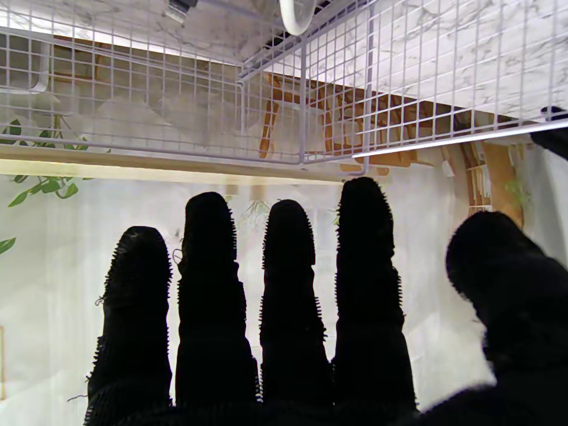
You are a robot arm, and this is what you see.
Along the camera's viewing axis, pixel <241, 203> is 27.2 in out.
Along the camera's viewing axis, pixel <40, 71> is 23.6 in out.
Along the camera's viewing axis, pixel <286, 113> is 29.6 in out.
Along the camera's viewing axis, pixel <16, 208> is 22.4 in out.
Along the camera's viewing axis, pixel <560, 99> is 22.9 in out.
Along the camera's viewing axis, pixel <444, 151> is 36.6 in out.
